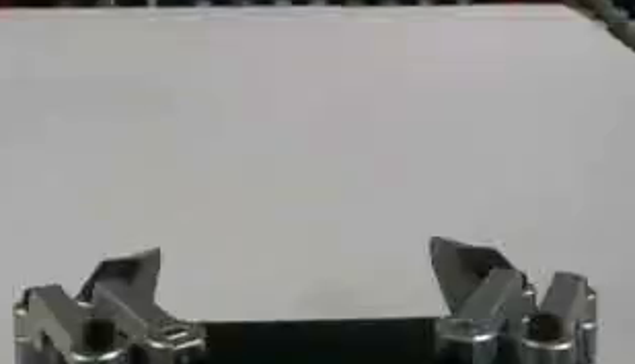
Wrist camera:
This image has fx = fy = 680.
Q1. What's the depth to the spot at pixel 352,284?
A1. ~0.33 metres

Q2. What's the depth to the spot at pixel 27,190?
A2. ~0.38 metres

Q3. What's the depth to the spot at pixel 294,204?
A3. ~0.38 metres

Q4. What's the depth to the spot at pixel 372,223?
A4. ~0.37 metres

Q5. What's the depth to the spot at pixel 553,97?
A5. ~0.51 metres

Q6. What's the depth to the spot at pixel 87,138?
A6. ~0.43 metres

